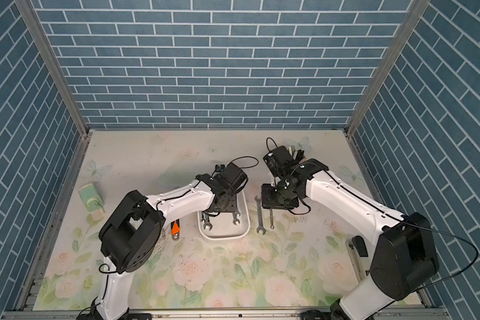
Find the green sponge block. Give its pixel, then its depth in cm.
(91, 198), 93.5 cm
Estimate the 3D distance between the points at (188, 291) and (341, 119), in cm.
95.8
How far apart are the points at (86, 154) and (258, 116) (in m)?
0.742
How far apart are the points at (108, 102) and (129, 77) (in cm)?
16.6
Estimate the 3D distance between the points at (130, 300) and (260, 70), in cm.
87.5
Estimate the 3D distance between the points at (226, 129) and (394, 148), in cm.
64.6
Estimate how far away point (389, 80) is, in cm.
101.9
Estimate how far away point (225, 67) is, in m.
1.028
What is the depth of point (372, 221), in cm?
48.6
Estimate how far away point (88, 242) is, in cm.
91.1
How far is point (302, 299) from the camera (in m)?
0.806
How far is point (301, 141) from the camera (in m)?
1.206
